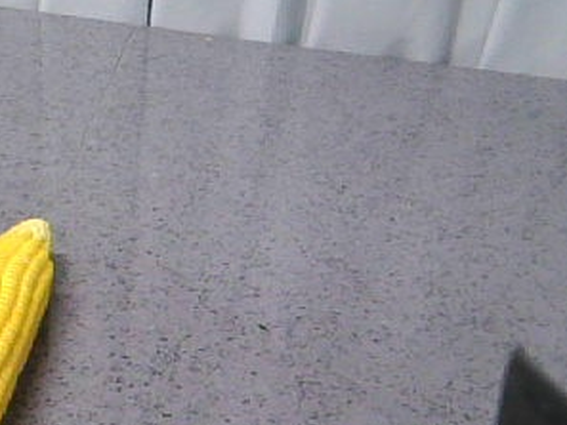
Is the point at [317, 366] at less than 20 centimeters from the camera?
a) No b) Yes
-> a
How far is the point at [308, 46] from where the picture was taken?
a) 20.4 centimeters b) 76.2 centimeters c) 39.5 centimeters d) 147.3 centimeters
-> b
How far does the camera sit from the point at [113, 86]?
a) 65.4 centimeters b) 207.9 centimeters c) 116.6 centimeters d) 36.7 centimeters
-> a
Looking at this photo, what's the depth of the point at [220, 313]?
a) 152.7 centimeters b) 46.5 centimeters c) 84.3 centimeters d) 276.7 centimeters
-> b
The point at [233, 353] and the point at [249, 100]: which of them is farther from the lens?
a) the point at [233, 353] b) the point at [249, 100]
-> b
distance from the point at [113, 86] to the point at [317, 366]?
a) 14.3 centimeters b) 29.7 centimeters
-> b
